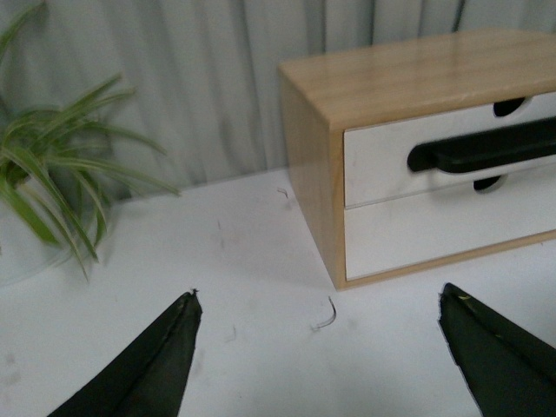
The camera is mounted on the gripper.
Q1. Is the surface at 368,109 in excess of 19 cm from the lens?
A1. yes

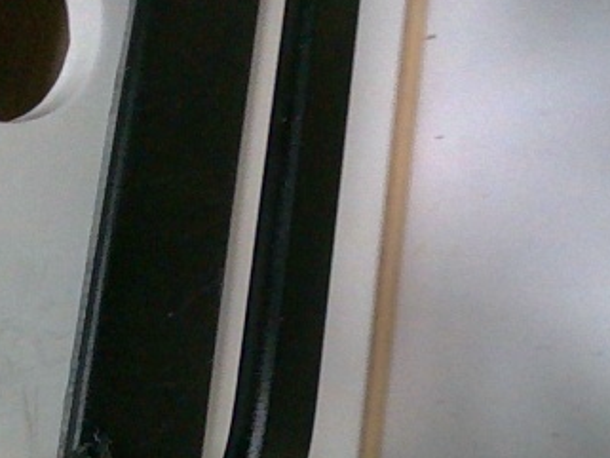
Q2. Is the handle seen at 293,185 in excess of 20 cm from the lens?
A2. no

